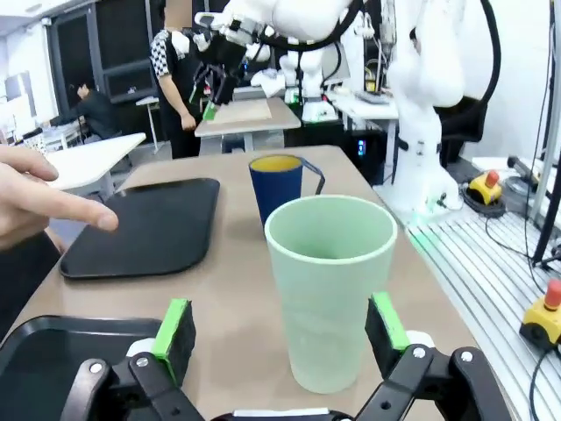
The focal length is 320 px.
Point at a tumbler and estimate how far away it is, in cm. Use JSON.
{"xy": [332, 281], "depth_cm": 17.7}
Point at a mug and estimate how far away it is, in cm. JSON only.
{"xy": [278, 186], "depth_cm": 43.0}
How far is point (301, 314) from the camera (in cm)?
20.2
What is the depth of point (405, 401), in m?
0.072
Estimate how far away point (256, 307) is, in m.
0.367
